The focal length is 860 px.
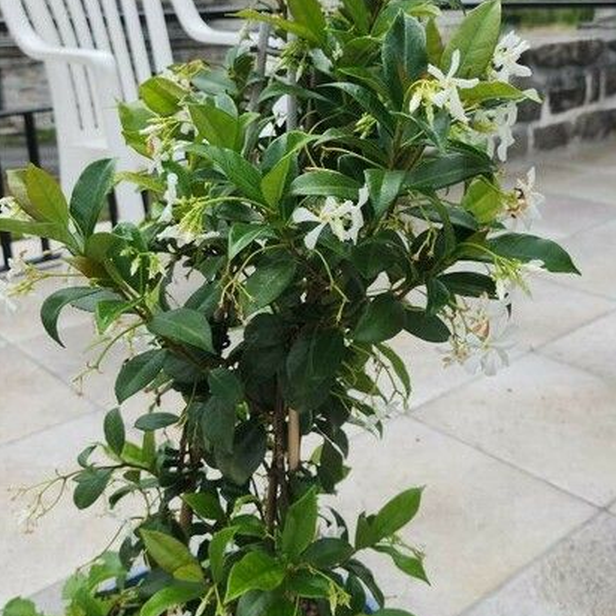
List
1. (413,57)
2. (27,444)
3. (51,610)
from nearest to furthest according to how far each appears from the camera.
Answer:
(413,57) → (51,610) → (27,444)

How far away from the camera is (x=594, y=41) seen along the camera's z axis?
405 centimetres

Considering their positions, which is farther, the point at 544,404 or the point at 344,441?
the point at 544,404

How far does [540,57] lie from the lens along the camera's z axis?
377 cm

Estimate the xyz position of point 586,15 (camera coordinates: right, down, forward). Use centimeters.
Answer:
(333, -349, 1014)

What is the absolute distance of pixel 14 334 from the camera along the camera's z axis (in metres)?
2.23

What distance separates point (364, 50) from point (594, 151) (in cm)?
378

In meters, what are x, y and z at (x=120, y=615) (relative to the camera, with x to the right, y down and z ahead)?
(-0.20, 0.33, 0.94)

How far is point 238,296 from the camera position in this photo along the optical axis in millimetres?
756

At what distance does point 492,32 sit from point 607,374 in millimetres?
1539

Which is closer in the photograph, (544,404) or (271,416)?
(271,416)

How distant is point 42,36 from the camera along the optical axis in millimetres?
2394

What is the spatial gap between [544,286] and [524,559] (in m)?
1.30

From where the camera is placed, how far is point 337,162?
718 millimetres

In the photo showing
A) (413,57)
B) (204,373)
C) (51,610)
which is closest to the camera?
(413,57)

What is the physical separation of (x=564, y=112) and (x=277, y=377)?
11.8 feet

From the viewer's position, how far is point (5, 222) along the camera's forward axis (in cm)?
67

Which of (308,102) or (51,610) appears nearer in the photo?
(308,102)

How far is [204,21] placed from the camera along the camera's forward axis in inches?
106

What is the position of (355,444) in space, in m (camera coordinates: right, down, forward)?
(0.09, 0.27, 1.73)

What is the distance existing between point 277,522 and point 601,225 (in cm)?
251

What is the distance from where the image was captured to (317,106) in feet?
2.46

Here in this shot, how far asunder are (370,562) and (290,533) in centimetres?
69
